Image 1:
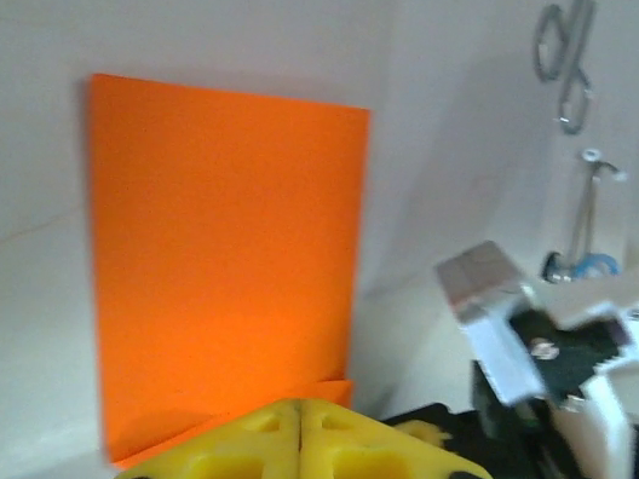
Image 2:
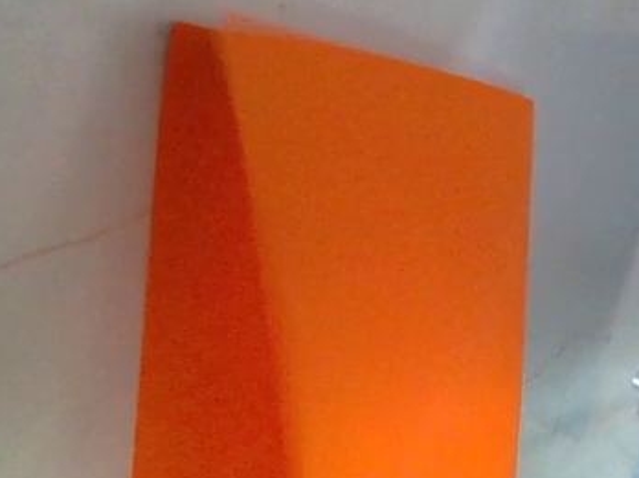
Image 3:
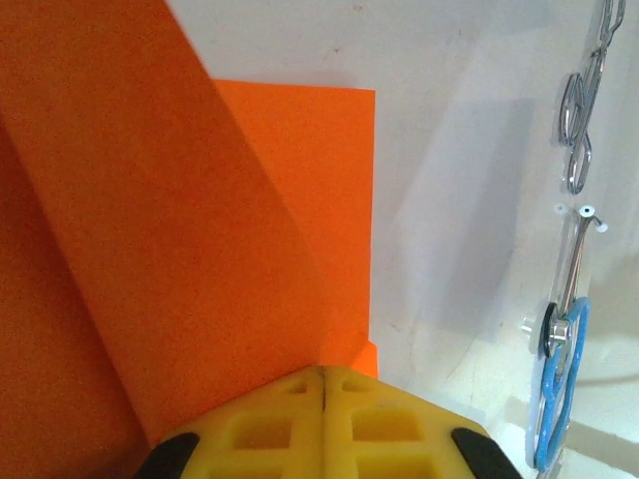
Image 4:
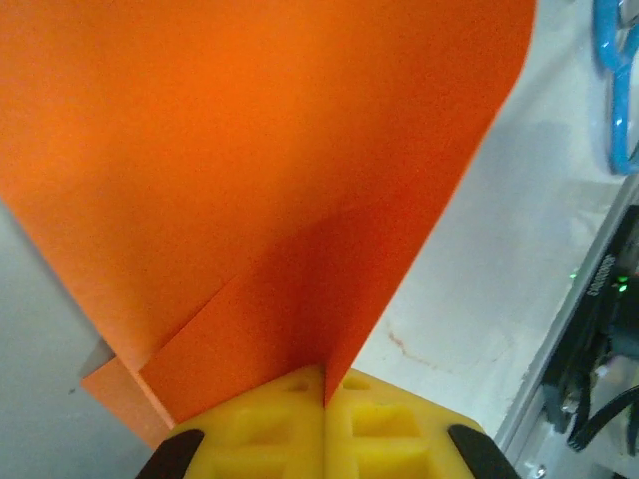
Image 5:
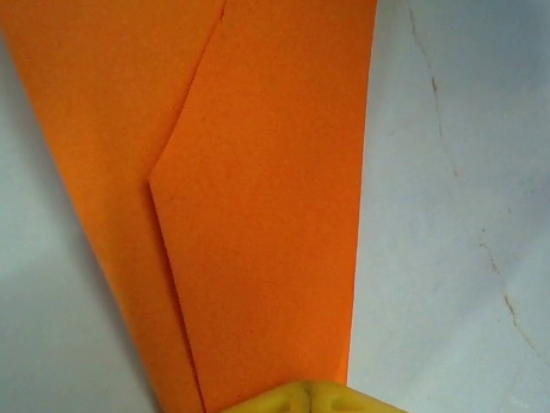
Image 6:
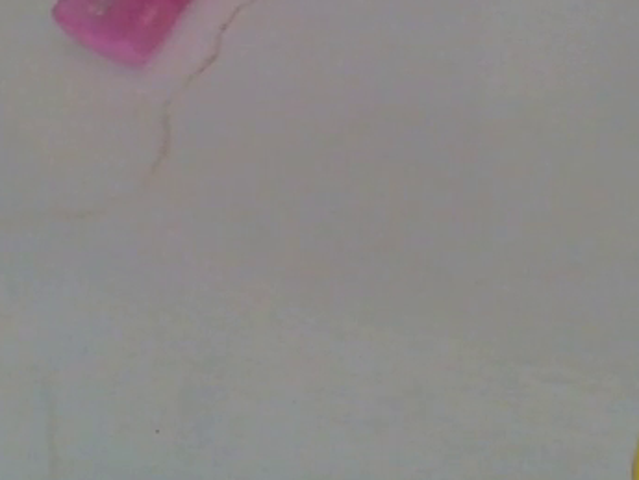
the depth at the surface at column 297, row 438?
About 20.5 centimetres from the camera.

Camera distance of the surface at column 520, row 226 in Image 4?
That's 17.6 centimetres.

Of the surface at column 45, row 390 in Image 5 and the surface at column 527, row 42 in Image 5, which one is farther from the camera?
The surface at column 527, row 42 in Image 5 is deeper.

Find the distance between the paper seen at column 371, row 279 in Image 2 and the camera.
11.4 centimetres, roughly.

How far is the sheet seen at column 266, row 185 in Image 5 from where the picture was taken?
8.3 centimetres.

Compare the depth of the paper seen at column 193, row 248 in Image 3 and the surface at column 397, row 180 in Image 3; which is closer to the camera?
It looks like the paper seen at column 193, row 248 in Image 3 is nearer.

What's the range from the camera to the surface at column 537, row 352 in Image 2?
Around 20.5 centimetres.

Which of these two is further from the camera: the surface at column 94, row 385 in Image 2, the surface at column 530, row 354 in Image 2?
Probably the surface at column 530, row 354 in Image 2.

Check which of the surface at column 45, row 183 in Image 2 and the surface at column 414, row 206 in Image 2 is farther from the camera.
The surface at column 414, row 206 in Image 2.

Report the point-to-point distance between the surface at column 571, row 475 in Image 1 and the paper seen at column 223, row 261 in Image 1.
About 13.0 centimetres, straight-line.

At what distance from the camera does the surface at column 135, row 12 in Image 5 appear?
Its depth is about 6.9 centimetres.

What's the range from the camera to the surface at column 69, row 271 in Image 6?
It's 24.0 centimetres away.

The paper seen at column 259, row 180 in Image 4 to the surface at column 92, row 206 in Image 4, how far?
Roughly 3.0 centimetres in a straight line.

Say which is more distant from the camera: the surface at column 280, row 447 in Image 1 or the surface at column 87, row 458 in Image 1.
I'd go with the surface at column 87, row 458 in Image 1.

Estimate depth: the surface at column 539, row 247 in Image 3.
Roughly 26.9 centimetres from the viewpoint.

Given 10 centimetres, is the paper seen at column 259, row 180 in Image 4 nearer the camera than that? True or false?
True

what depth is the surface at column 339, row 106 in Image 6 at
Estimated at 23.9 centimetres.

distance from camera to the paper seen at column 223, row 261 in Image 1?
The paper seen at column 223, row 261 in Image 1 sits about 14.7 centimetres away.

